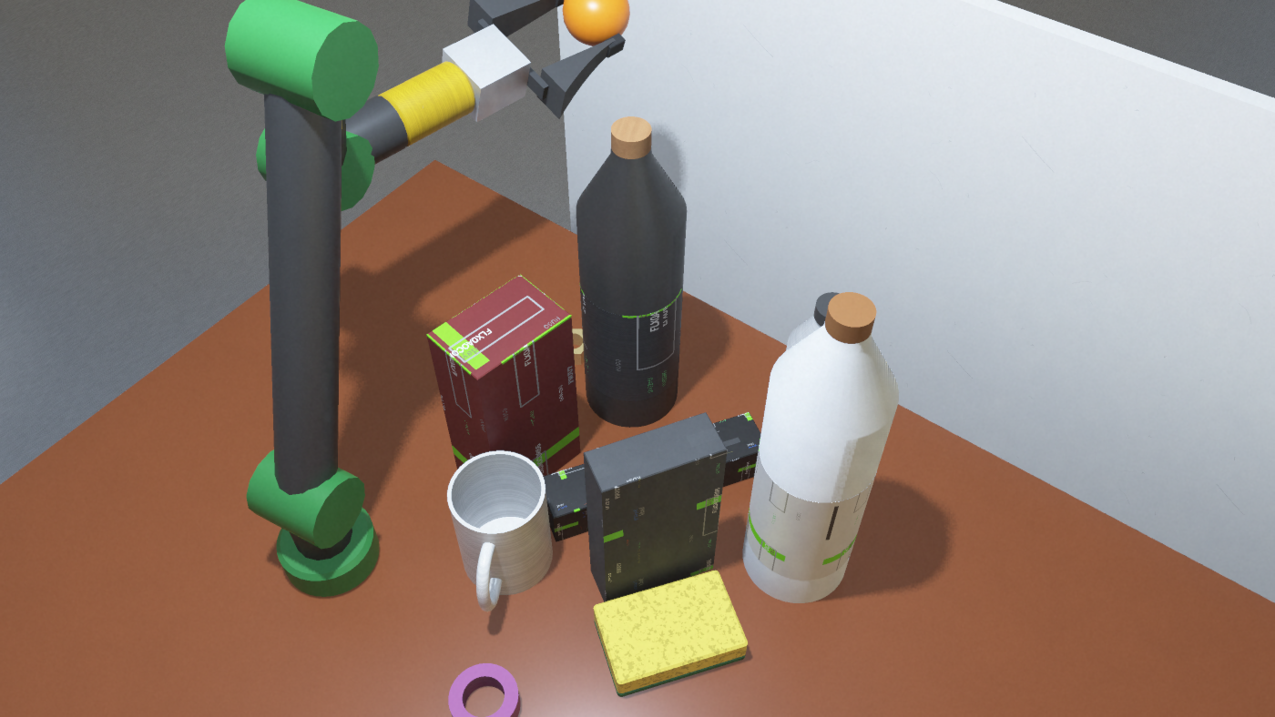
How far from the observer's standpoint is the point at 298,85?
0.612 meters

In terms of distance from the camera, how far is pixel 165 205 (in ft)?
7.020

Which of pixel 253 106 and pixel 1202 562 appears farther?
pixel 253 106

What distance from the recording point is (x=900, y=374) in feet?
4.440

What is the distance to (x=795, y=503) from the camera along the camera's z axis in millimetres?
763

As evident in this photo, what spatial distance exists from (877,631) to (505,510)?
32.6cm

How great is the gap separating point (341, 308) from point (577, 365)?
0.839 feet

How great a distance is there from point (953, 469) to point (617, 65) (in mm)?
660

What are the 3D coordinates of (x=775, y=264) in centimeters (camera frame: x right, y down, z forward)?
(17.8, -12.2, 136.6)

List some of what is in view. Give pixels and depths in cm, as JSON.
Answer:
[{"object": "sponge", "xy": [669, 632], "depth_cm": 82.6}, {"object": "box", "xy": [654, 506], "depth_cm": 77.7}]

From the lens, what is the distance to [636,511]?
30.41 inches

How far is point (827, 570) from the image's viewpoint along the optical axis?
83.7 centimetres

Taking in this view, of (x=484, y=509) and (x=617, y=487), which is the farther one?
(x=484, y=509)

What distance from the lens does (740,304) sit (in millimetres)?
1462

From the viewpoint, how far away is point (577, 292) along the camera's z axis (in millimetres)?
1098

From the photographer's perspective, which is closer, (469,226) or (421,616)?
(421,616)

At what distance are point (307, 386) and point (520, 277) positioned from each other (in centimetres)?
19.4

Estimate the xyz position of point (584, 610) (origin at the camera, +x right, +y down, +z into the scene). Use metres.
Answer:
(-0.044, 0.207, 0.868)
